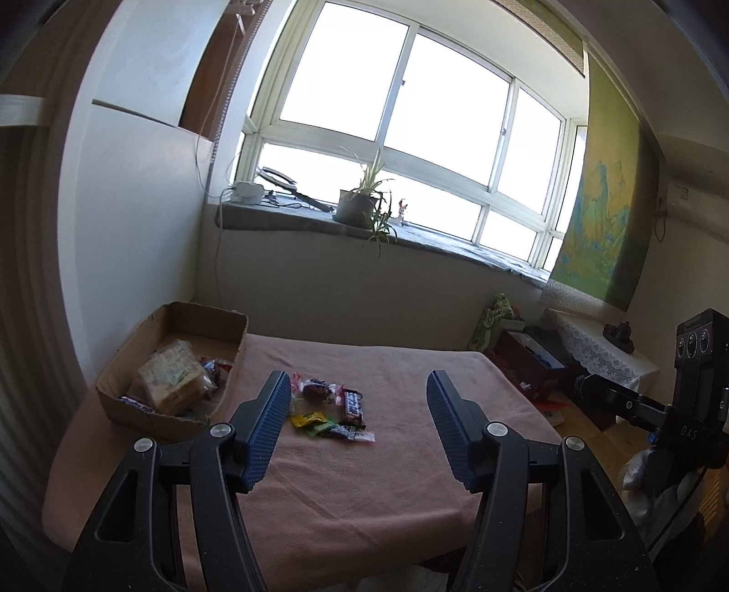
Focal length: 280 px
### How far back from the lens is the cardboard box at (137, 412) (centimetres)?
About 21.7 cm from the camera.

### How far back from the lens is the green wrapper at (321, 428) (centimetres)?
About 35.4 cm from the camera.

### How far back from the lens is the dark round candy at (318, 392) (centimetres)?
About 40.0 cm from the camera.

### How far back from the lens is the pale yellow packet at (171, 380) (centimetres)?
About 27.5 cm from the camera.

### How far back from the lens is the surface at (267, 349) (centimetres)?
About 49.8 cm from the camera.

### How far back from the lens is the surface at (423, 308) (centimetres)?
About 109.9 cm from the camera.

